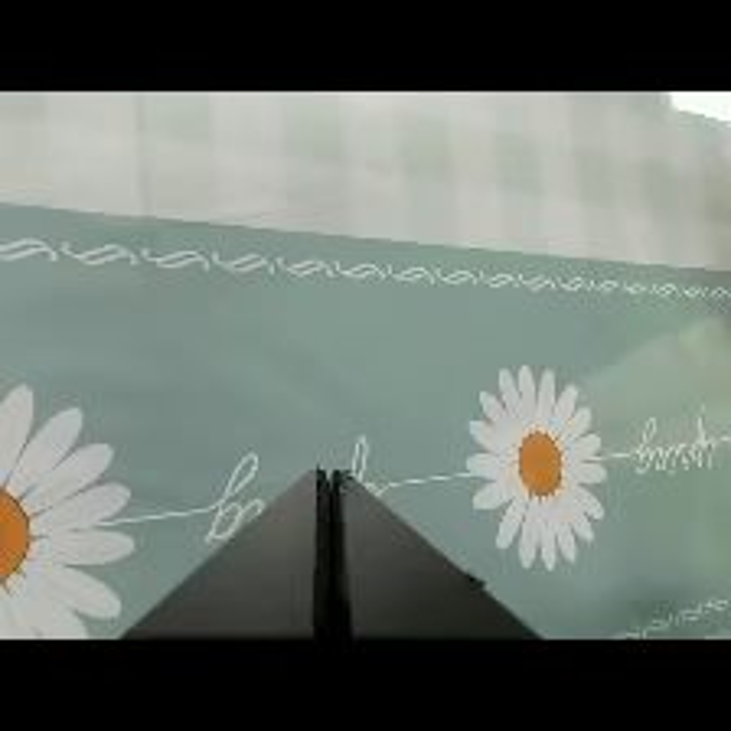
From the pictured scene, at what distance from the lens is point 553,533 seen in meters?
0.471

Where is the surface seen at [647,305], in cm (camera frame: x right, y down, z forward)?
(22.1, -5.3, 56.5)

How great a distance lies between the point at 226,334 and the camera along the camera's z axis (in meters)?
0.370

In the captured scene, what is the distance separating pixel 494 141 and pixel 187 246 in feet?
0.764

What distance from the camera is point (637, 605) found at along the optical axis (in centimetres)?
50.6

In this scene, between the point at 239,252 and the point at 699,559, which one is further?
the point at 699,559

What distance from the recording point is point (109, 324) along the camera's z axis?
0.338m

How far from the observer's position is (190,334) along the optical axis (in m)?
0.359

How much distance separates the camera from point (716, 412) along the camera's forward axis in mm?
594

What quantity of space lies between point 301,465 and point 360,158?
0.175m

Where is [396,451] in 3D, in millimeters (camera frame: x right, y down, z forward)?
(30, 39, 415)

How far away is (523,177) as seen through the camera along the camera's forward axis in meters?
0.510

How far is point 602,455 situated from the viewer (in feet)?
1.674

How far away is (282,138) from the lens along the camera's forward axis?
1.329ft

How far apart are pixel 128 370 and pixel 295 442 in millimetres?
88

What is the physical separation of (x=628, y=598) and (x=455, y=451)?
0.554 ft

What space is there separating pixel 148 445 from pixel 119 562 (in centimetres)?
5.0

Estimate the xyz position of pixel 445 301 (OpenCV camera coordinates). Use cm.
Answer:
(6.1, -4.4, 45.3)

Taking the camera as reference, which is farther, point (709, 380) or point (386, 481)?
point (709, 380)

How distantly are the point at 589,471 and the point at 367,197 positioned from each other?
22.5cm

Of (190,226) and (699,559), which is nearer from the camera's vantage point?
(190,226)
